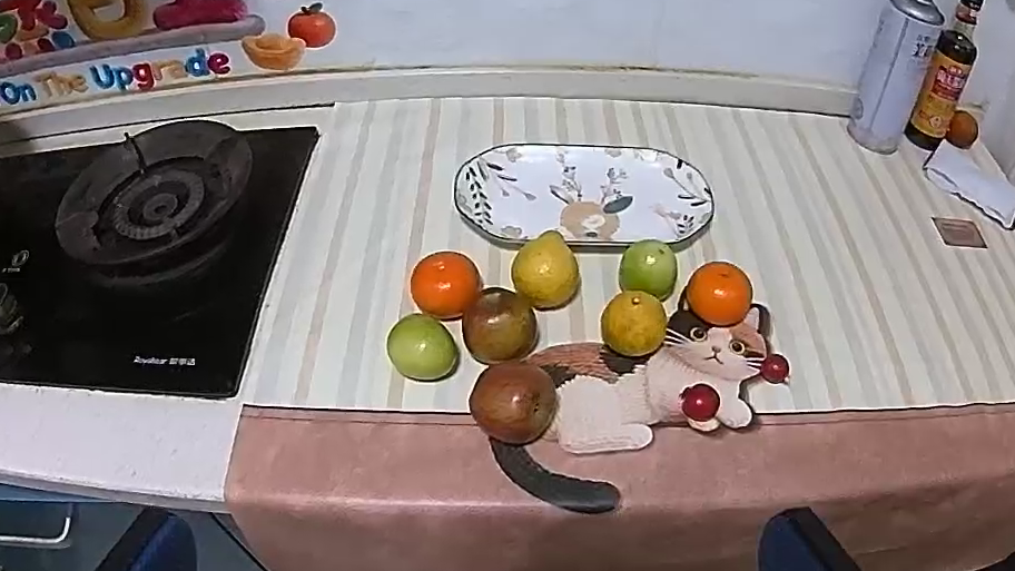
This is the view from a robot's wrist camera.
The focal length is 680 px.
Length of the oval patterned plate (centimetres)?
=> 28.1
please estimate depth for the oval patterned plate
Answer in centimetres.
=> 73.3
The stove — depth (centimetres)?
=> 65.2
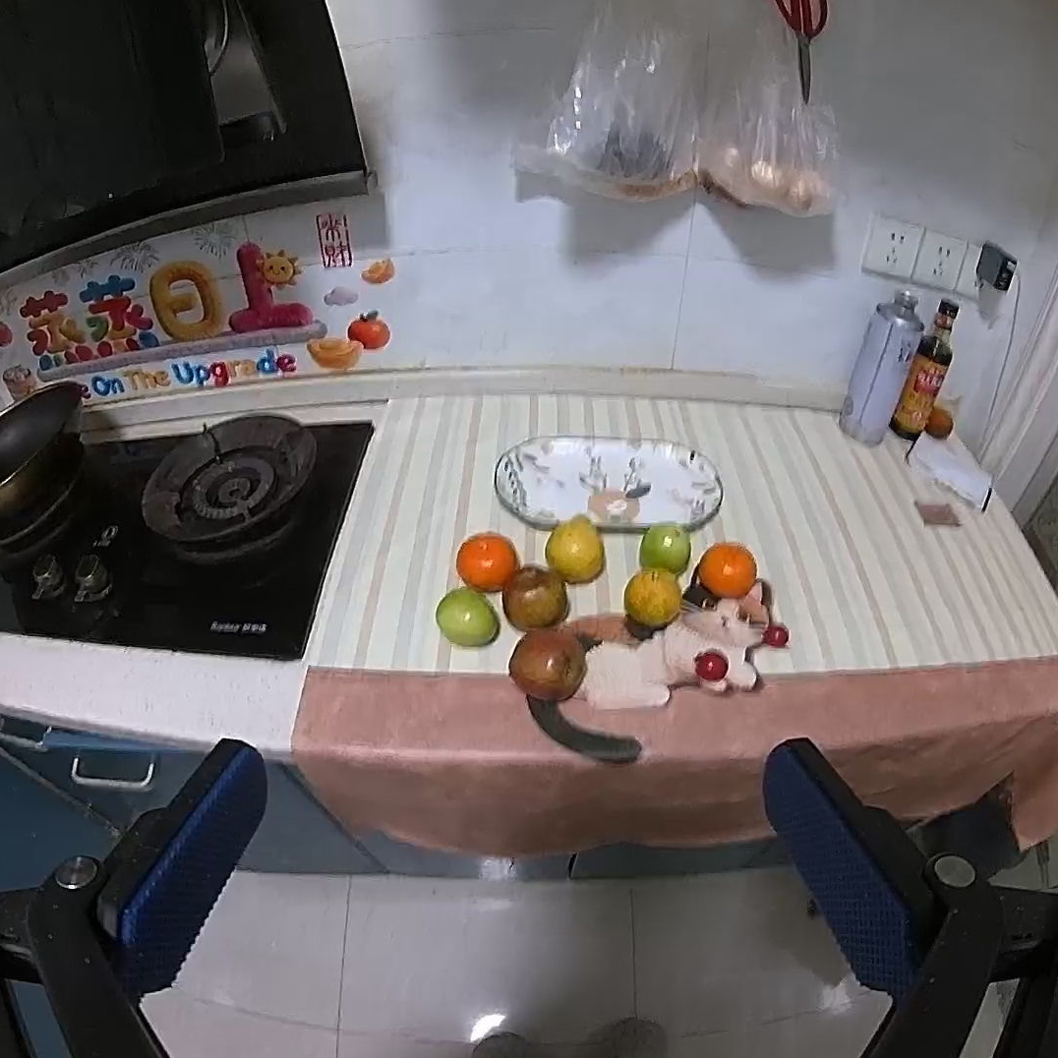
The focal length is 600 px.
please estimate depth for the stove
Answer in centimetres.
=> 67.9
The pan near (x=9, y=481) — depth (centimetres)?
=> 59.0
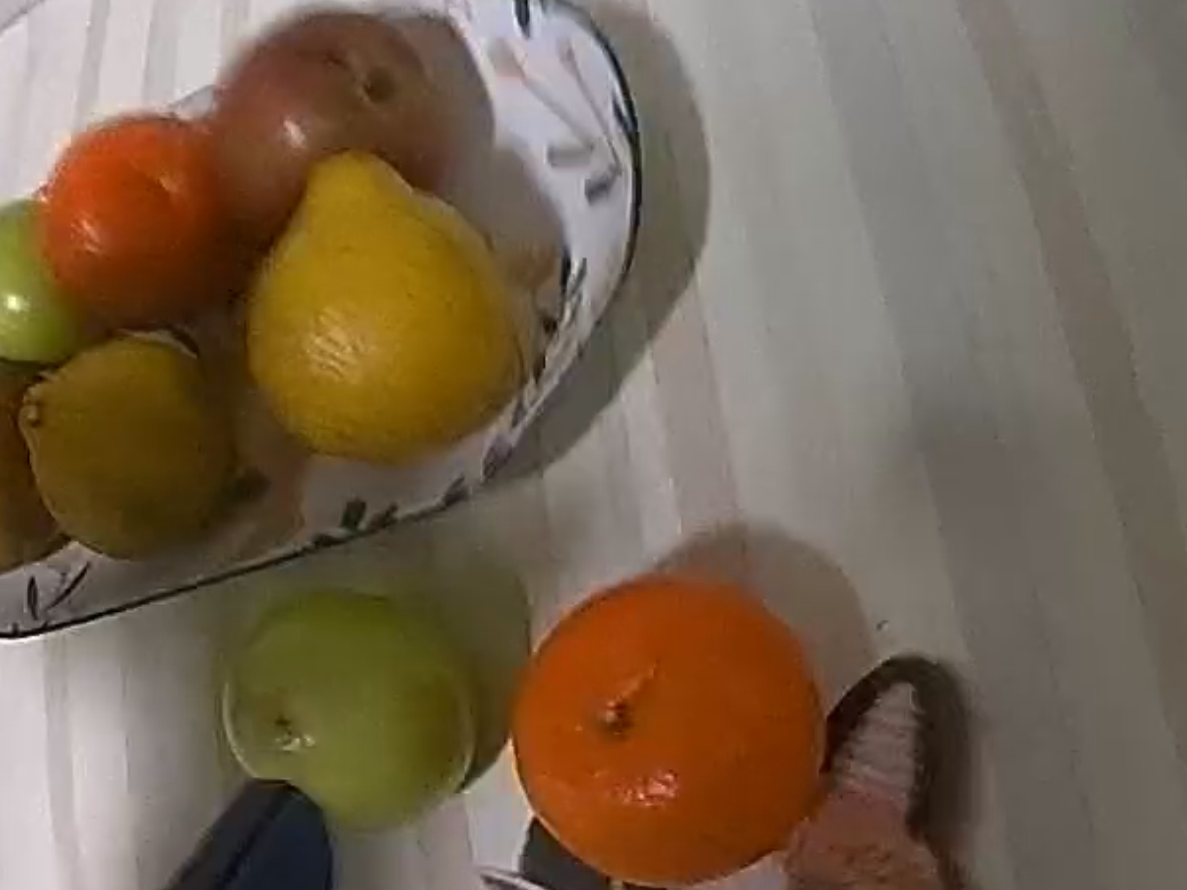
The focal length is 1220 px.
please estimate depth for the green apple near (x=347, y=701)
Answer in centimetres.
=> 23.5
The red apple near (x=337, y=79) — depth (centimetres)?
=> 27.0
